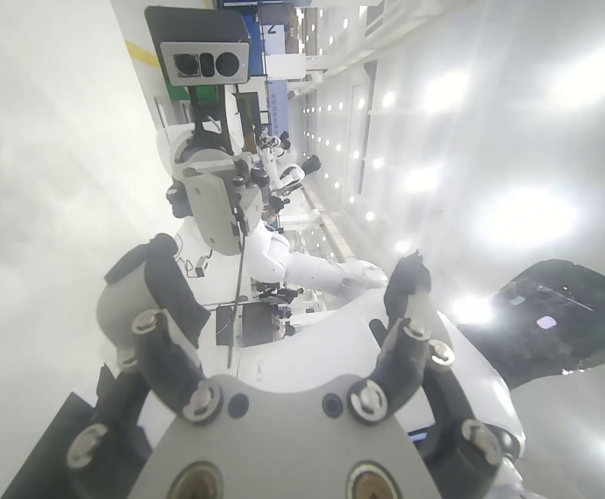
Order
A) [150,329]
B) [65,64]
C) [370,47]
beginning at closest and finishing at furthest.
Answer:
[150,329] < [65,64] < [370,47]

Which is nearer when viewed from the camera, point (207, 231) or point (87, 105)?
point (207, 231)

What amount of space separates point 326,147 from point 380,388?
7.703 meters

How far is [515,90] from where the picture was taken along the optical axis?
7.517 feet

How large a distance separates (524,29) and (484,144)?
3.303 ft

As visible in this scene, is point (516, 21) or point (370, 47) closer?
point (516, 21)

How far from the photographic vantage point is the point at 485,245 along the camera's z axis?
2.893 meters

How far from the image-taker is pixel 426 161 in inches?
149.08

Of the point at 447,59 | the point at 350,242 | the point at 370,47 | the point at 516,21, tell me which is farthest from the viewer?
the point at 350,242

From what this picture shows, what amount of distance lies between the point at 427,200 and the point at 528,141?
5.383 feet

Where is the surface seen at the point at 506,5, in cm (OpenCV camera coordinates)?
(212.8, -256.3, 242.1)

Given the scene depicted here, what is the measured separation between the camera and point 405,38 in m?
4.000

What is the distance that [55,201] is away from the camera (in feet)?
0.786

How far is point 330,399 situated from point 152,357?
0.057 m

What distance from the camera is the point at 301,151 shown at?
7.223 metres

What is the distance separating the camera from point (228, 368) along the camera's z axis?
325 millimetres

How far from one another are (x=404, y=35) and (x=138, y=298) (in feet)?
18.700

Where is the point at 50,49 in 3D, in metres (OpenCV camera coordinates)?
(-0.305, -0.241, 0.248)

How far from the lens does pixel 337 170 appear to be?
683.3 centimetres

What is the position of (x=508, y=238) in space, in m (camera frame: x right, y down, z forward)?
(2.200, -0.121, 2.478)

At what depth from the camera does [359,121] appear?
18.689 ft

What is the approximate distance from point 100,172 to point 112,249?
0.115 meters

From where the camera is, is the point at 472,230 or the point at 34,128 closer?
the point at 34,128
